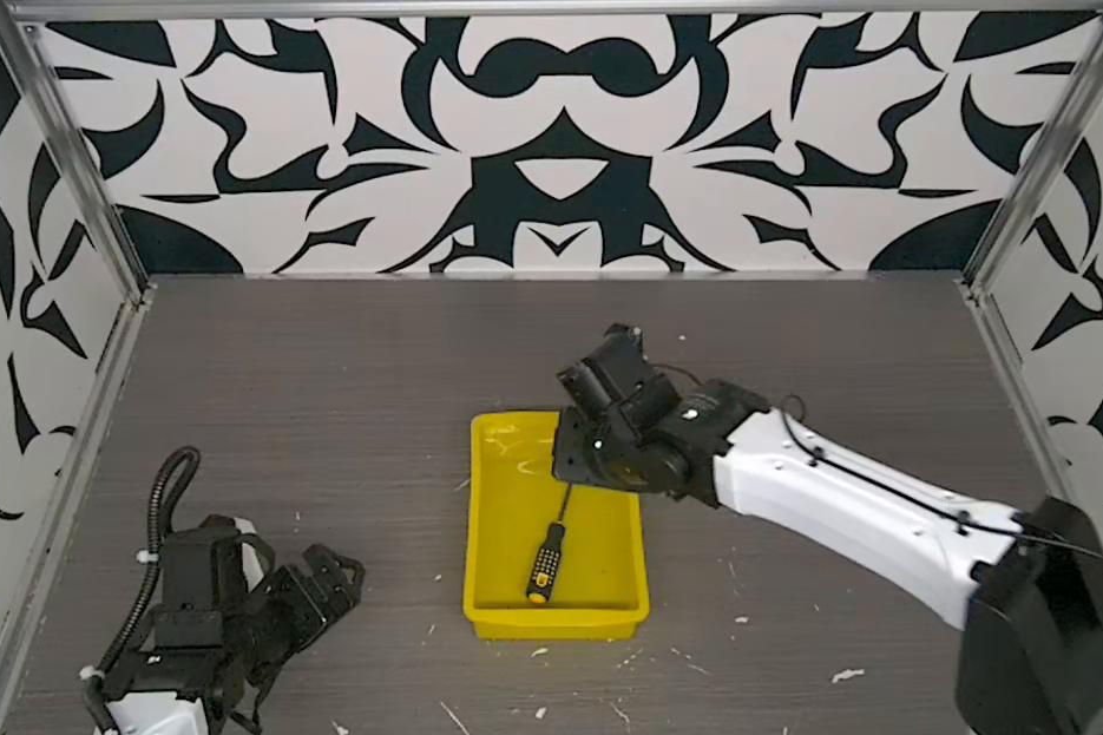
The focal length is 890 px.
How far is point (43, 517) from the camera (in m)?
1.061
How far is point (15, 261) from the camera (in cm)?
100.9
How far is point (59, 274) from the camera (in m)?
1.109
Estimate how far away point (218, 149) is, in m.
1.122
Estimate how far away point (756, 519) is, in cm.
60.2
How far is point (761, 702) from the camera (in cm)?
87.5
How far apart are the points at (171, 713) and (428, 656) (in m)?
0.361
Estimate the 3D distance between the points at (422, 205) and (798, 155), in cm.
48.8
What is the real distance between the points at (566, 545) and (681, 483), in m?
0.366
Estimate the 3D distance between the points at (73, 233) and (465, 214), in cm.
50.3
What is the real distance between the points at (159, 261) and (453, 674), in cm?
75.1
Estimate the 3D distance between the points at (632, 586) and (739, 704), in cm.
15.5
